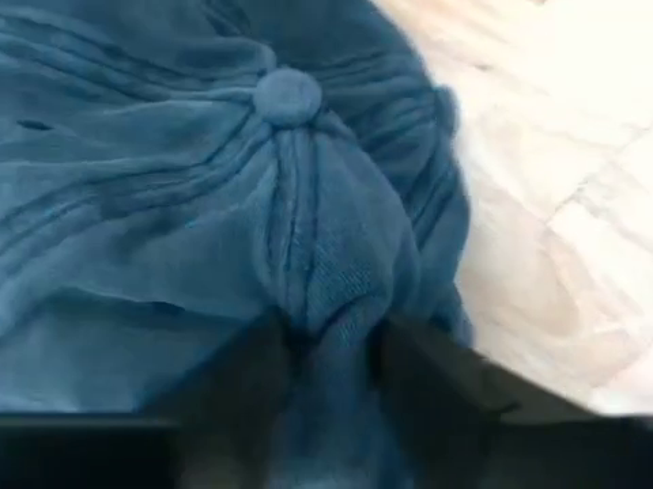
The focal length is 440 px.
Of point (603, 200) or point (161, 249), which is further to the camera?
point (603, 200)

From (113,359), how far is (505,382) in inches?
3.40

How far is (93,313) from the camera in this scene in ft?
0.34

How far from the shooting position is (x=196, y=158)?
0.369 feet

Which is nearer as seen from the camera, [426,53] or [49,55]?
[49,55]

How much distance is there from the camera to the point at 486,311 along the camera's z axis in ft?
0.47

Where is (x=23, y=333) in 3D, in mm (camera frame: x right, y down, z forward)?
(-78, 23, 106)

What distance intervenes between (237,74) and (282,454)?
102 millimetres

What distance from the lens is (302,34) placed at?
138 mm

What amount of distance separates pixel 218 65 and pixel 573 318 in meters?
0.13

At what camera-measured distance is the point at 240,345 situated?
78 millimetres

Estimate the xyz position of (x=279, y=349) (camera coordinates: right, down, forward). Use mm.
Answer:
(-10, 21, 89)

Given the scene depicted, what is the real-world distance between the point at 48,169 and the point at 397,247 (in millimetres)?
94

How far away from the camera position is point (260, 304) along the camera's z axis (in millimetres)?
103

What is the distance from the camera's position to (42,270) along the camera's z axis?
104 mm

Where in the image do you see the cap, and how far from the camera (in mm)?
(188, 190), 110 mm

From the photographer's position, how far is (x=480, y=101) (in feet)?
0.47
